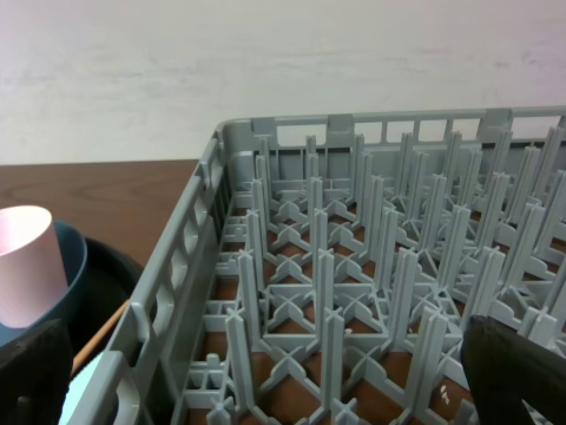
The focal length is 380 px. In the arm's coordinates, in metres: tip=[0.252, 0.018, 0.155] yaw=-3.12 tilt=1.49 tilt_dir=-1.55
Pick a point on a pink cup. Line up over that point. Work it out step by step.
Pink cup: at (24, 283)
Spot straight below the gripper: below the image
Error right in the image ≈ -0.195 m
Error up in the image ≈ 0.157 m
Image right, in the arm's axes = (cos(yaw), sin(yaw)) = (cos(-3.12), sin(-3.12)) = (-1.000, -0.022)
Image up, in the arm's axes = (-sin(yaw), cos(yaw)) = (0.022, -1.000)
Move = error right · image right + error up · image up = -0.195 · (-1.000, -0.022) + 0.157 · (0.022, -1.000) = (0.198, -0.153) m
Goal = tip + move = (0.252, 0.018) + (0.198, -0.153) = (0.450, -0.135) m
Distance to move = √(0.198² + (-0.153)²) = 0.250 m
Lined up before the move (within 0.02 m)? 0.250 ≥ 0.02, so no
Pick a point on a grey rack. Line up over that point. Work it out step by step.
Grey rack: at (350, 237)
Spot straight below the gripper: below the image
Error right in the image ≈ 0.071 m
Error up in the image ≈ 0.255 m
Image right, in the arm's axes = (cos(yaw), sin(yaw)) = (cos(-3.12), sin(-3.12)) = (-1.000, -0.022)
Image up, in the arm's axes = (-sin(yaw), cos(yaw)) = (0.022, -1.000)
Move = error right · image right + error up · image up = 0.071 · (-1.000, -0.022) + 0.255 · (0.022, -1.000) = (-0.065, -0.257) m
Goal = tip + move = (0.252, 0.018) + (-0.065, -0.257) = (0.187, -0.239) m
Distance to move = √((-0.065)² + (-0.257)²) = 0.265 m
Lined up before the move (within 0.02 m)? 0.265 ≥ 0.02, so no
